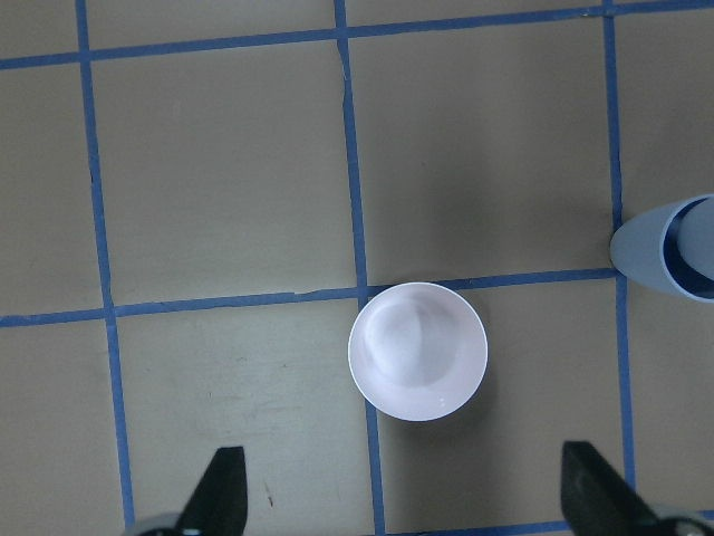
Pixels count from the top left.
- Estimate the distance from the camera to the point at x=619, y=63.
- 18.5 inches
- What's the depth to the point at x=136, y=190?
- 19.0 inches
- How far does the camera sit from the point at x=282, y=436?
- 19.3 inches
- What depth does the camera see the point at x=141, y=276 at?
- 19.1 inches
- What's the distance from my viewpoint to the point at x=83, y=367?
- 19.3 inches
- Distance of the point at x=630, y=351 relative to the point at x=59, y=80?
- 23.2 inches
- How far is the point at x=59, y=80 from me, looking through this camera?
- 18.9 inches
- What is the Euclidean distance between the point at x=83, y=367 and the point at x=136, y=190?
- 7.0 inches
